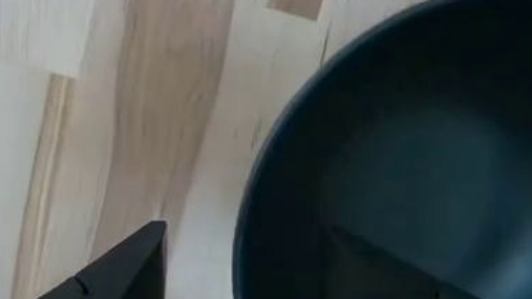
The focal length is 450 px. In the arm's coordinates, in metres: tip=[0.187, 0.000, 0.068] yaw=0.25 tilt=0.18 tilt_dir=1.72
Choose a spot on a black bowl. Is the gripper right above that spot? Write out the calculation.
Black bowl: pixel (453, 148)
Spot straight below the gripper: (231, 181)
Error right in the image ≈ 0.085 m
Error up in the image ≈ 0.015 m
Image right, in the arm's axes = (cos(yaw), sin(yaw)) = (cos(0.25), sin(0.25)) = (0.969, 0.247)
Image up, in the arm's axes = (-sin(yaw), cos(yaw)) = (-0.247, 0.969)
Move = error right × image right + error up × image up = 0.085 × (0.969, 0.247) + 0.015 × (-0.247, 0.969) = (0.079, 0.036) m
New position = tip + move = (0.187, 0.000) + (0.079, 0.036) = (0.266, 0.036) m
Length of the move = √(0.079² + 0.036²) = 0.087 m
Lined up (within 0.02 m)? 0.087 ≥ 0.02, so no
